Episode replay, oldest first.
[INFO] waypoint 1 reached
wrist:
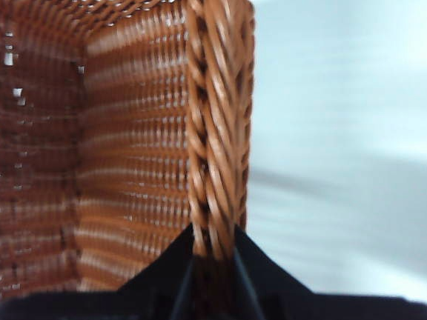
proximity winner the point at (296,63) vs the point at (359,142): the point at (359,142)
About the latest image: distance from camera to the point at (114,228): 21.3cm
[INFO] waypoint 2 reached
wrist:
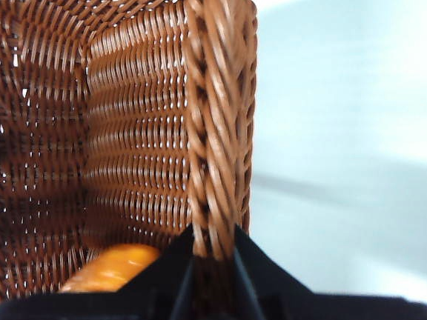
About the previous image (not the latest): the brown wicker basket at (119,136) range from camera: 21.5cm
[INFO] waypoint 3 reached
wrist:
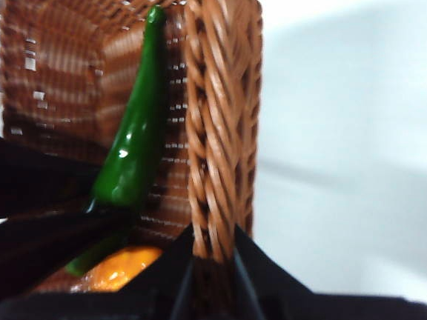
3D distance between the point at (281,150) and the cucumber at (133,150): 15.8cm
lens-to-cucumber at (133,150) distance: 18.3cm
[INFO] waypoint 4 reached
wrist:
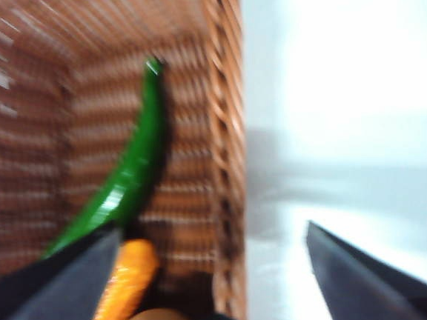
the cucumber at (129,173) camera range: 19.4cm
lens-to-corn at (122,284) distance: 17.4cm
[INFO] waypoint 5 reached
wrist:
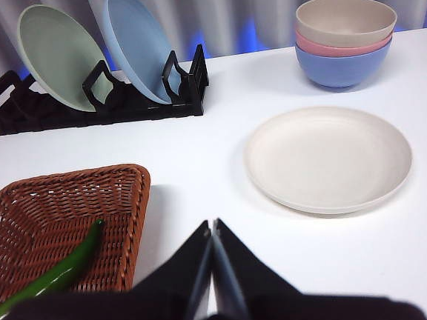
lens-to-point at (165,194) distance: 44.4cm
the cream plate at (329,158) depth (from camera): 43.8cm
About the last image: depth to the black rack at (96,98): 61.4cm
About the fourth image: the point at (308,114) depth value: 18.7cm
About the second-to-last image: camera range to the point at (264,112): 19.8cm
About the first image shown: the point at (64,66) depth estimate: 23.5cm
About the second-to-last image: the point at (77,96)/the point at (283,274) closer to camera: the point at (283,274)
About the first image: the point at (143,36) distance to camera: 20.4cm
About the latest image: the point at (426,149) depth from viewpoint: 43.0cm
